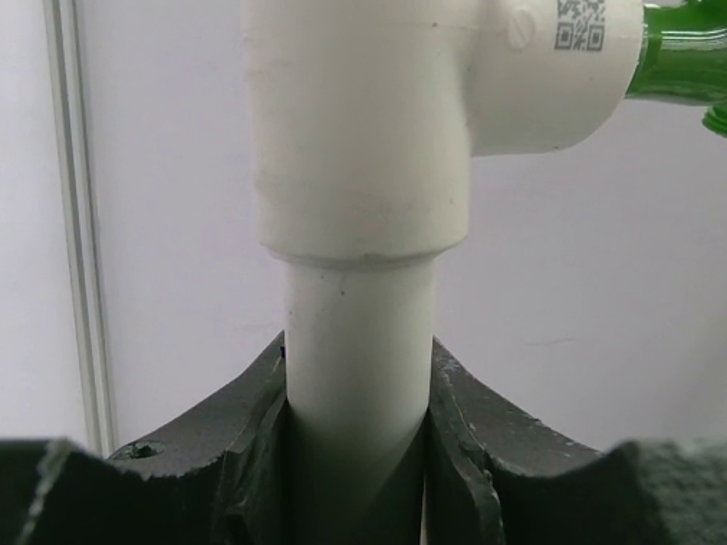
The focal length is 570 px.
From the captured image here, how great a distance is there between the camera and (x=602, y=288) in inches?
25.99

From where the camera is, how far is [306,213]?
0.085 metres

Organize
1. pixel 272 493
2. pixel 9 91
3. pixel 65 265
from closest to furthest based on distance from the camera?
1. pixel 272 493
2. pixel 9 91
3. pixel 65 265

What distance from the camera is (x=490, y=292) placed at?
0.670 metres

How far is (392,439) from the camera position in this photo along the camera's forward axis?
98 millimetres

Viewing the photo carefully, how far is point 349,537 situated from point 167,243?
2.136 ft

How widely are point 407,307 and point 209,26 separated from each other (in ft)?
1.996

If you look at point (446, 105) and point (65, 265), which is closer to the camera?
point (446, 105)

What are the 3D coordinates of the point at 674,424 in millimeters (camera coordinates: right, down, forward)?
(384, 189, 717)

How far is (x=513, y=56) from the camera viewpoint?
90mm

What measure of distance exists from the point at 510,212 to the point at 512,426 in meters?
0.573

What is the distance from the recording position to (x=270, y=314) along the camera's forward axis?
0.724 m

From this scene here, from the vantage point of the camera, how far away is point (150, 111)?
64.6 cm

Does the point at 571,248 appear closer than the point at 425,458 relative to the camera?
No

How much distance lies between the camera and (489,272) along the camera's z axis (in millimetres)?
662

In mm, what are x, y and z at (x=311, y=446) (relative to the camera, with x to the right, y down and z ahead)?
(-10, 30, 99)

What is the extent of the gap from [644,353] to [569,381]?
9.2 centimetres

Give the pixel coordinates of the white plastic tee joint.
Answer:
(507, 82)
